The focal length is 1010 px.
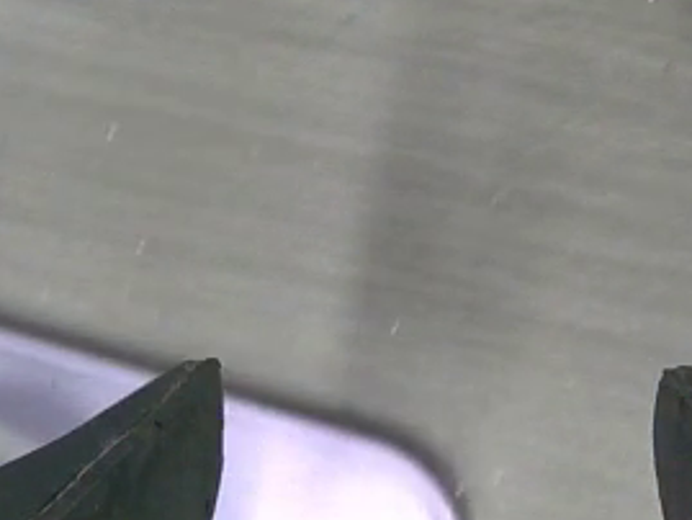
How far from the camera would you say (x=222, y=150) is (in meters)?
0.303

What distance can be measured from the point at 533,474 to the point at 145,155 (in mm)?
148

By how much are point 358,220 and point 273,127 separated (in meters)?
0.037

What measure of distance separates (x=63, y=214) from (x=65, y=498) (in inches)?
8.94

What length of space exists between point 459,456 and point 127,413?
183 mm

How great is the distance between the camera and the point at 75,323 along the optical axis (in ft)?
1.026

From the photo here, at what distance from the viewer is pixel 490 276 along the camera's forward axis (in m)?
0.290

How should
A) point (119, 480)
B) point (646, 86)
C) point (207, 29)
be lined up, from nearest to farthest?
1. point (119, 480)
2. point (646, 86)
3. point (207, 29)

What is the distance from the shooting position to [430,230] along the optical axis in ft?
0.960

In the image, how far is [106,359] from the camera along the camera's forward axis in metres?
0.309

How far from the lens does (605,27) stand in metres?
0.282

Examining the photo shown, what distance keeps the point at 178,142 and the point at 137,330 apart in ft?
0.188

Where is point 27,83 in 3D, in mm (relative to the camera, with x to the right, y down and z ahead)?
(-95, -53, 314)

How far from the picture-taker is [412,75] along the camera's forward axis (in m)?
0.292

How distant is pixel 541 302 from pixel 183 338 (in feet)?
0.349

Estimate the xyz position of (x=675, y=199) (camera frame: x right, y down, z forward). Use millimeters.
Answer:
(93, -17, 279)

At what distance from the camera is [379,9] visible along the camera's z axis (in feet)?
0.964

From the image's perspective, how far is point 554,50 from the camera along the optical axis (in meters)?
0.285

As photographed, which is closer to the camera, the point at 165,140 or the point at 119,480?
the point at 119,480

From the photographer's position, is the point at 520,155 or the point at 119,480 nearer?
the point at 119,480

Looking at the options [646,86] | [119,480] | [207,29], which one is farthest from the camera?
[207,29]

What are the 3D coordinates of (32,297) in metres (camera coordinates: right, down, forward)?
(-0.094, 0.011, 0.315)

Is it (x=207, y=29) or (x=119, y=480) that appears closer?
(x=119, y=480)
